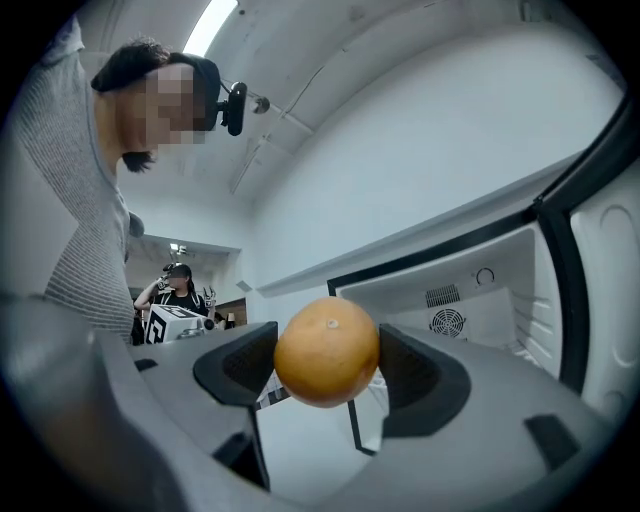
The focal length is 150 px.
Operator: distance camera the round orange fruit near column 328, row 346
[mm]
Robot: 69 millimeters
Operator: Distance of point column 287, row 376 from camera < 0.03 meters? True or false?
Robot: false
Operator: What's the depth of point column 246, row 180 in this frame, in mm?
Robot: 2242 millimeters
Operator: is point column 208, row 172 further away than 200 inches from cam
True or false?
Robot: false
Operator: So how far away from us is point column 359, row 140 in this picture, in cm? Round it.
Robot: 110 centimeters
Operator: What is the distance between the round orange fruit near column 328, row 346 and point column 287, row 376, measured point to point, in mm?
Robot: 31 millimeters
